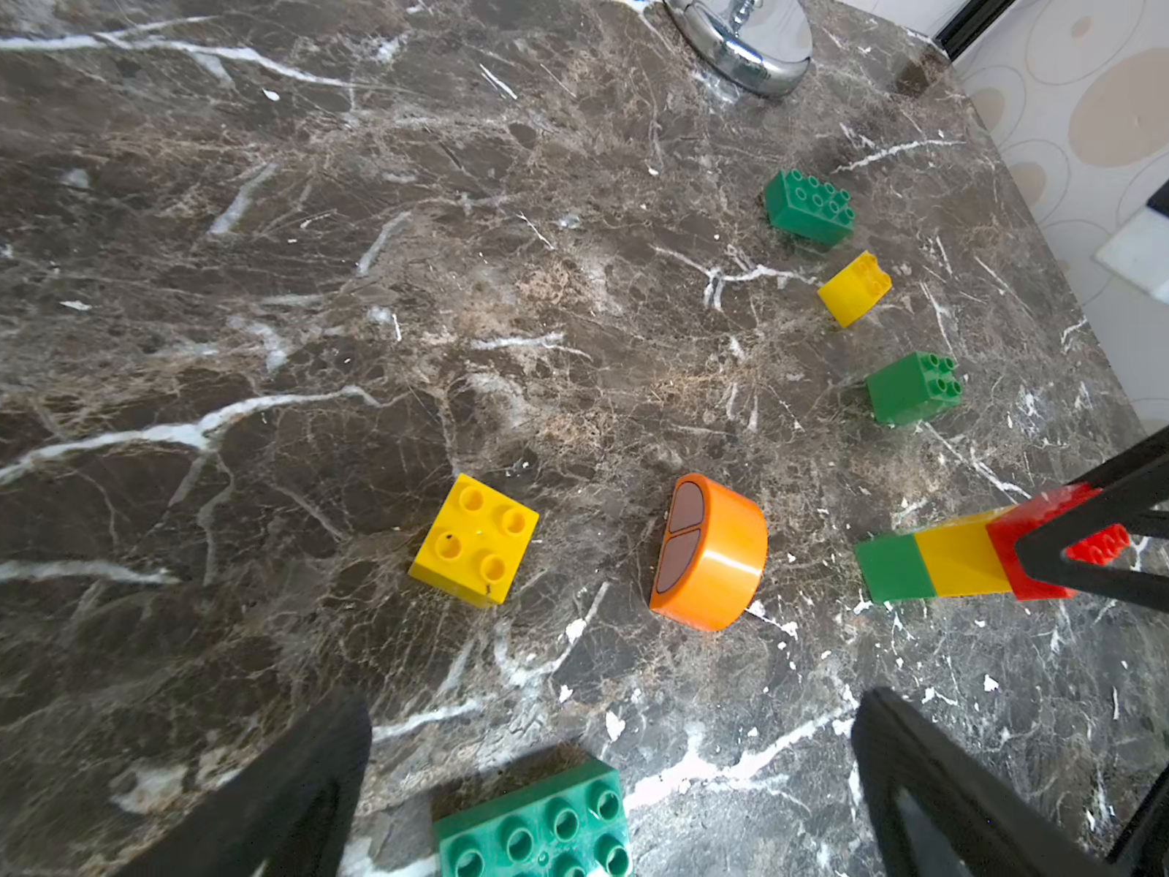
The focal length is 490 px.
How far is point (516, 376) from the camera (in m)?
0.23
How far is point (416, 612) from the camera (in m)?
0.18
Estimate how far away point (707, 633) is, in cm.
23.3
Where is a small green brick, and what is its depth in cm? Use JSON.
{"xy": [553, 829], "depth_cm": 16.2}
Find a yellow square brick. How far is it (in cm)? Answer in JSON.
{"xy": [958, 552], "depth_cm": 23.3}
